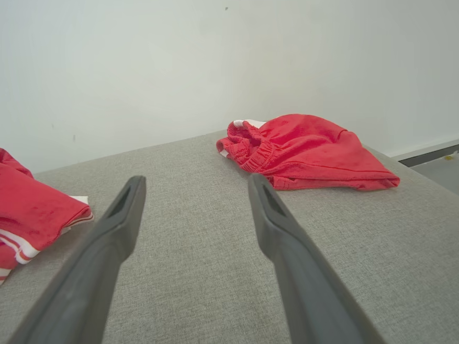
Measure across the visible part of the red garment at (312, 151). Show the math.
Physical span ≈ 19.1 cm
Edge pixels: (218, 151), (369, 152)
Apparent span = √((369 − 218)² + (152 − 151)²) = 151 px
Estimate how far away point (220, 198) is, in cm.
28.6
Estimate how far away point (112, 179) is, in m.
0.357
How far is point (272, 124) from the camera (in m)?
0.363
